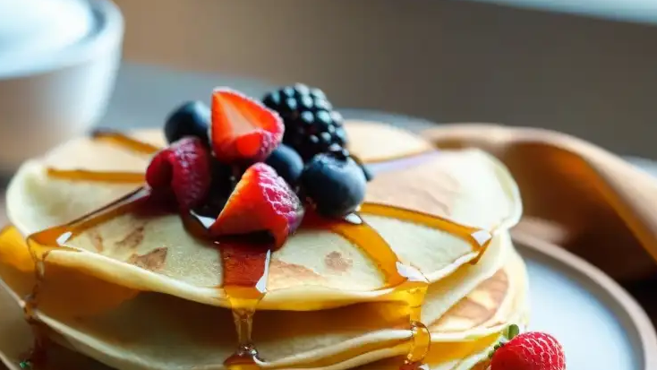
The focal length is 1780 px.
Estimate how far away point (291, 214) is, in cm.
54.3
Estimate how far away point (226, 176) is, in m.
0.57
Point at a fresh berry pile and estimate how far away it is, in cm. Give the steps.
Location: (259, 162)
Edge pixels: (152, 159), (362, 166)
Size in pixels = sqrt((362 - 152)^2 + (166 - 159)^2) = 210 px
Physical size ≈ 6.6 cm
Depth = focal length * physical size / size in pixels = 1780 * 6.6 / 210 = 55.9 cm
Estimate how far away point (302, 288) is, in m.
0.52
